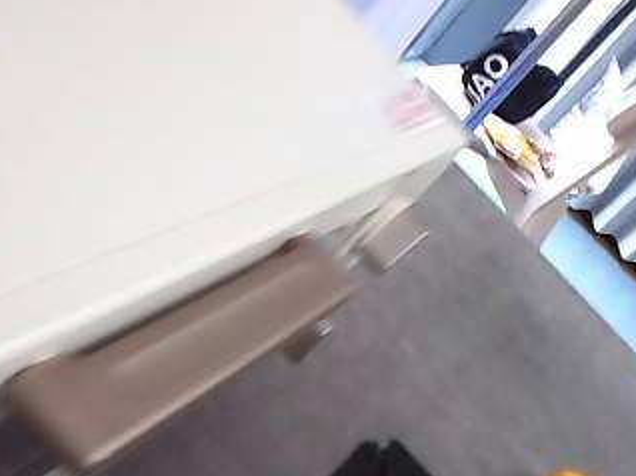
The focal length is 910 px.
Please report the distance between the lens and the spot at (321, 203). -> Roughly 30.1 cm.
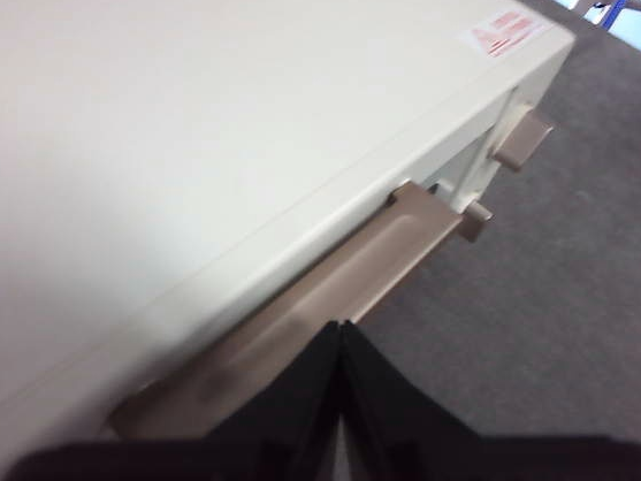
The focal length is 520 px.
Please report the distance between the lens and the beige handle near (352, 279). -> Roughly 17.4 cm.
